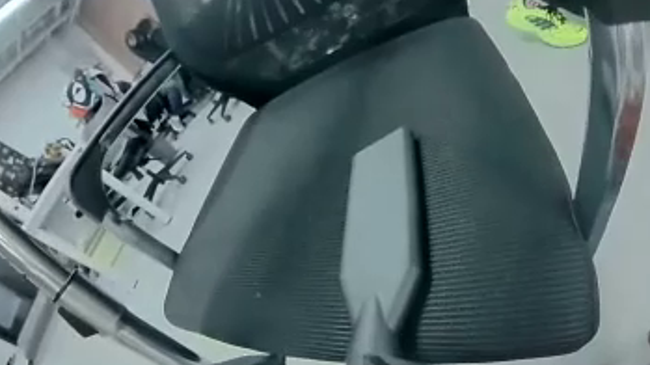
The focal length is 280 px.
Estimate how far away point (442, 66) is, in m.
0.302
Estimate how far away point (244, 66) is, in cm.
47.0
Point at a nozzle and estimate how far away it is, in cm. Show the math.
Location: (380, 228)
Edge pixels: (341, 282), (421, 283)
Apparent size = sqrt((421 - 341)**2 + (283 - 282)**2) = 80 px
True size ~ 5.8 cm
Distance = focal length * true size / apparent size = 280 * 5.8 / 80 = 20.3 cm
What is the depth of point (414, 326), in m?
0.178
